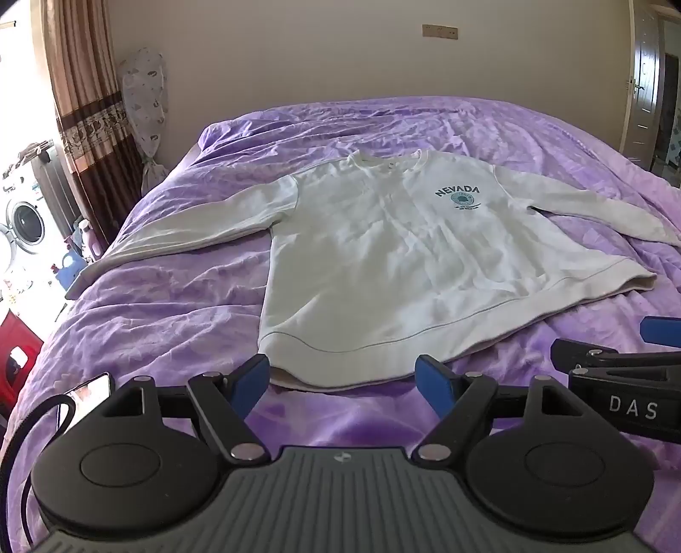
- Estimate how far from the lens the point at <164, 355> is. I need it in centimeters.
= 24.8
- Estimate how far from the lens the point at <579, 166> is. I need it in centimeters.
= 64.7
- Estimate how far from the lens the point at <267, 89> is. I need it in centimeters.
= 173.7
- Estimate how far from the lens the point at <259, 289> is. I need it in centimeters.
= 39.0
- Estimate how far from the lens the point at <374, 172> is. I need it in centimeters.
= 67.4
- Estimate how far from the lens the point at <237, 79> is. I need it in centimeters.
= 166.7
